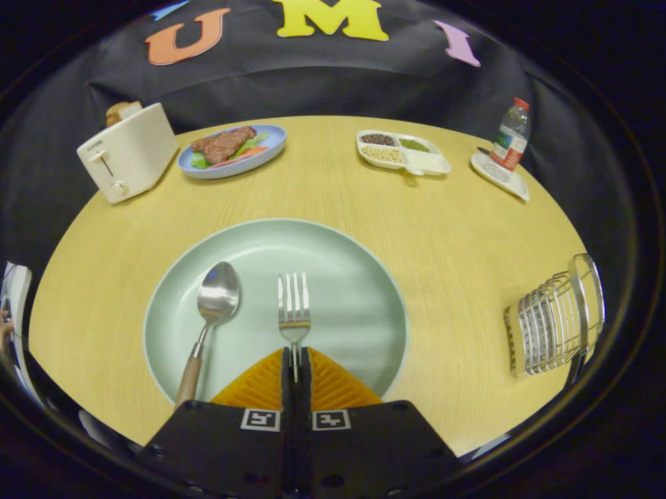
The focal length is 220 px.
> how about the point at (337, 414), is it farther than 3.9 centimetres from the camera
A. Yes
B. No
A
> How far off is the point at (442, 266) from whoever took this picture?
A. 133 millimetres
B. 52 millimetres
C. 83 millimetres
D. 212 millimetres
D
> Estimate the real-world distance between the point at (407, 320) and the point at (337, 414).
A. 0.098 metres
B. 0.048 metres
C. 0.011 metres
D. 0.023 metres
A
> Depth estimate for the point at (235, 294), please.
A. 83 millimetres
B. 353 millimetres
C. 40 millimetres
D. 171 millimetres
D
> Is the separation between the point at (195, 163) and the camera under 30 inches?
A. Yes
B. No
A
